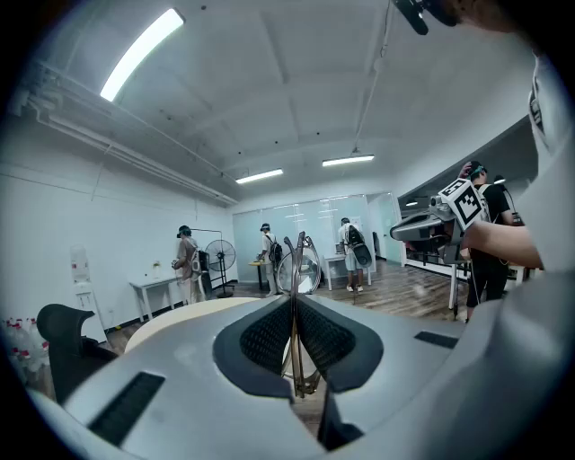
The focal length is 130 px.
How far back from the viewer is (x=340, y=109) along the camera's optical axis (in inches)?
84.90

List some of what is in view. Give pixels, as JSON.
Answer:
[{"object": "glasses", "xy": [301, 265]}]

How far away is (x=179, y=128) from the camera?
6.331ft

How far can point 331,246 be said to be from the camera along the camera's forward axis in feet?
12.592

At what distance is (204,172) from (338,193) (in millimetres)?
3930

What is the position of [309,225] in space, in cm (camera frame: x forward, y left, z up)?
(398.9, -58.1, 12.1)

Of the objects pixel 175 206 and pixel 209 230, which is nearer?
pixel 175 206

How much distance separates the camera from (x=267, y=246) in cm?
289.8

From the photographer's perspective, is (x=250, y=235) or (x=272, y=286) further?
(x=250, y=235)

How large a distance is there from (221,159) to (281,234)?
2815 mm

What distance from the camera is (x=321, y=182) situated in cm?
398.7

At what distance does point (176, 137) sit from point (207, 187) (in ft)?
4.489

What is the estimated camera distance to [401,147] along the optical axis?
2.998 metres

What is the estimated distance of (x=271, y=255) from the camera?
9.459 feet

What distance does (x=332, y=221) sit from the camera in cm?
387.4

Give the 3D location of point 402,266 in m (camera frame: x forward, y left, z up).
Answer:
(3.329, -3.360, -1.093)

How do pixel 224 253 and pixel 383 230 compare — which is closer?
pixel 224 253

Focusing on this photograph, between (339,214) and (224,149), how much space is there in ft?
11.832
